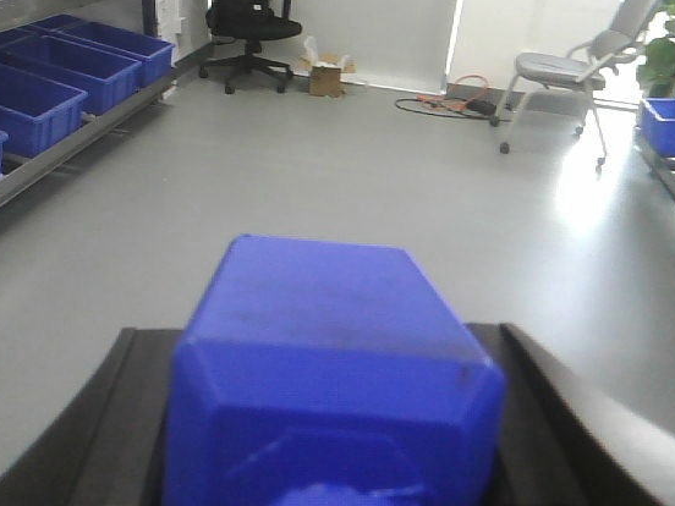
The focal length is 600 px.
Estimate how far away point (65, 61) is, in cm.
276.1
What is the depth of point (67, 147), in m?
2.282
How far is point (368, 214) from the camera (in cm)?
241.0
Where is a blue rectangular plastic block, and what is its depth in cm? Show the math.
Position in the image: (330, 380)
Endpoints: (171, 374), (503, 389)
Size in the image = √((503 - 171)² + (389 - 374)²) = 332 px
Real size ≈ 4.1 cm
Distance from the camera = focal length × real size / size in the image = 600 × 4.1 / 332 = 7.4 cm
